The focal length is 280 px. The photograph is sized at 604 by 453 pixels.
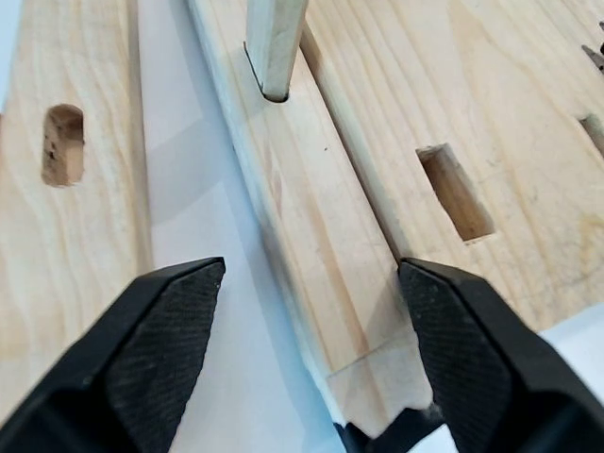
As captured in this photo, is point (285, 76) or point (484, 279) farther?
point (285, 76)

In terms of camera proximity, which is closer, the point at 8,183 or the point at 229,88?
the point at 8,183

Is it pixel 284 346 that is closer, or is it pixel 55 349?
pixel 55 349

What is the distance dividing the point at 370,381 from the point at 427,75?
12.2cm

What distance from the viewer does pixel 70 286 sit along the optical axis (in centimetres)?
7.7

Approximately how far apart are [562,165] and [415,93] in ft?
0.216

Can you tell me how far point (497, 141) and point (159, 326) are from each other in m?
0.134

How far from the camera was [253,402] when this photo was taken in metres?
0.093

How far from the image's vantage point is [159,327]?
63 millimetres

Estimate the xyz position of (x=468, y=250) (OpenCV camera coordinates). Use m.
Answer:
(0.055, 0.001, 0.099)

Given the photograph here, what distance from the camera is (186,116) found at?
126 millimetres

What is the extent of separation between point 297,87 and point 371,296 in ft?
0.277

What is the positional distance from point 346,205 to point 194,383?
7.4 centimetres

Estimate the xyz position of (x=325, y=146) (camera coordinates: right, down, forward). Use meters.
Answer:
(0.006, -0.037, 0.106)

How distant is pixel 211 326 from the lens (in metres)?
0.100

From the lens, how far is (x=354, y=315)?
0.297ft

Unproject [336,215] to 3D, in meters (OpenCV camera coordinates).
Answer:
(0.010, -0.011, 0.099)

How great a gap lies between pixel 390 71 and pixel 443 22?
45 millimetres

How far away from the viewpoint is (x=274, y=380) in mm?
97

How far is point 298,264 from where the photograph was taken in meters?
0.092

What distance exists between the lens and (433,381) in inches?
2.97
